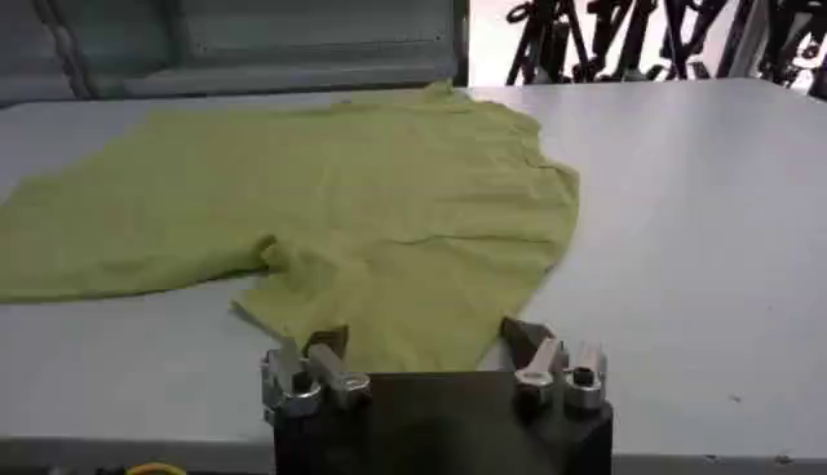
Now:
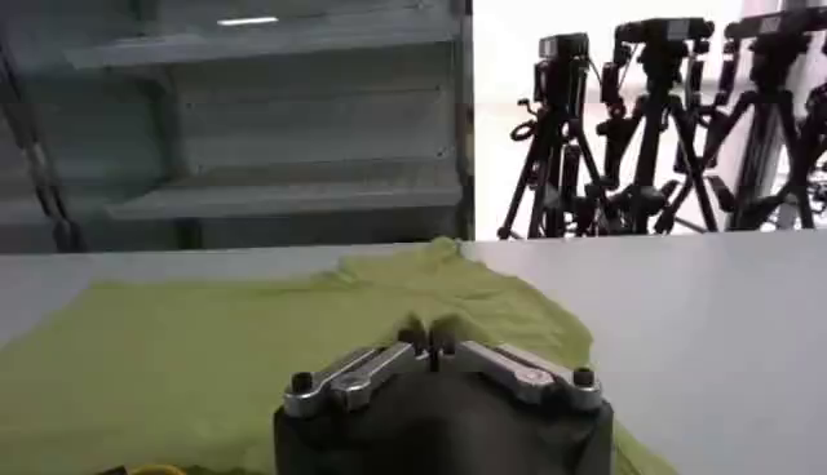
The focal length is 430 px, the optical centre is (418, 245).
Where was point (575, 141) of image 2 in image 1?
[565, 18]
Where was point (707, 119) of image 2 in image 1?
[697, 2]
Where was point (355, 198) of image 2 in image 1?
[358, 73]
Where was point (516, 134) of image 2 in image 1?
[511, 16]
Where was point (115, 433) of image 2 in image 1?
[210, 177]
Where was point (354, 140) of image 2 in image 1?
[354, 21]
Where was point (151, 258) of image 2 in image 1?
[192, 101]
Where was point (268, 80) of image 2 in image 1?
out of view
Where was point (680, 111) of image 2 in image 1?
out of view
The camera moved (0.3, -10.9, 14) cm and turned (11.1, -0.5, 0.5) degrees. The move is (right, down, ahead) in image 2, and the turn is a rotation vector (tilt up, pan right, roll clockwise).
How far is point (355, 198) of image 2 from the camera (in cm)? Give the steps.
Match in image 1: (358, 73)
Lens distortion: small
Without the rotation = (358, 73) rotated by (-11.1, 0.5, -0.5) degrees = (364, 164)
Disparity in y = 164 - 198 = -34 px
Pixels from centre = 164 - 245 = -81 px
Depth = (focal length * move down - pixels from centre * move ahead) / disparity = (430 * (-10.9) - (-81) * 14) / (-34) = (-4687 - (-1134)) / (-34) = -3553 / (-34) = 104.5 cm
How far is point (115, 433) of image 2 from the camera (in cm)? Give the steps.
Match in image 1: (210, 177)
Lens distortion: small
Without the rotation = (210, 177) rotated by (-11.1, 0.5, -0.5) degrees = (217, 263)
Disparity in y = 263 - 433 = -170 px
Pixels from centre = 263 - 245 = 18 px
Depth = (focal length * move down - pixels from centre * move ahead) / disparity = (430 * (-10.9) - 18 * 14) / (-170) = (-4687 - 252) / (-170) = -4939 / (-170) = 29.1 cm
